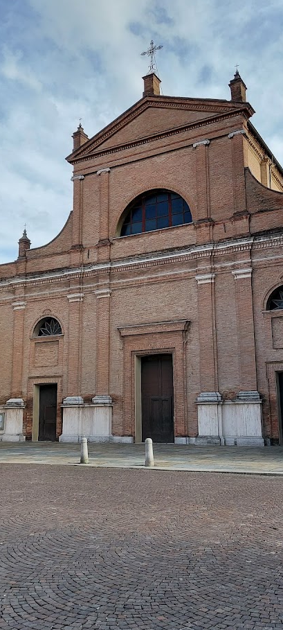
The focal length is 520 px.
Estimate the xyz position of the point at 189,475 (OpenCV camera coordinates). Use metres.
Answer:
(1.01, 3.39, 11.14)

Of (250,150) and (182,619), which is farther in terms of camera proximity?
(250,150)

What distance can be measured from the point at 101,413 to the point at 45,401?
11.9 feet

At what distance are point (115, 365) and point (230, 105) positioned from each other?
11346 mm

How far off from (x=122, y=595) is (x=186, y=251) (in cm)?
1705

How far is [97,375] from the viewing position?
21.7 metres

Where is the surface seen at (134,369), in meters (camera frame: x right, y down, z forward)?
(-0.28, 2.19, 21.03)

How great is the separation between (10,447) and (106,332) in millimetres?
5886

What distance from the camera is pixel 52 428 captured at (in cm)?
2316

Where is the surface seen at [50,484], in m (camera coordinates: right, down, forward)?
(-1.73, 3.22, 10.01)

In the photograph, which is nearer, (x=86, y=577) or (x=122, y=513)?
(x=86, y=577)

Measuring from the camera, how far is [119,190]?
2321cm

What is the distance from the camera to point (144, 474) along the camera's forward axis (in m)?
11.3

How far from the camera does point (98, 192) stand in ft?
78.1

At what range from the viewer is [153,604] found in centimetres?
394

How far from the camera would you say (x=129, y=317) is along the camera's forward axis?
70.7ft

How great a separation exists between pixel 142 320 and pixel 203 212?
16.2 feet

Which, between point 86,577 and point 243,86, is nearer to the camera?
point 86,577

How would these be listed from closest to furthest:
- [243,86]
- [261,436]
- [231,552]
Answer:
[231,552] < [261,436] < [243,86]

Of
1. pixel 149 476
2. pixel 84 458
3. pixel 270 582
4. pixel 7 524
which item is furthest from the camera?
pixel 84 458

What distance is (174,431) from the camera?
64.6 feet

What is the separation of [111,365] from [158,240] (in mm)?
5480

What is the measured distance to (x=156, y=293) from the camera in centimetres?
2107
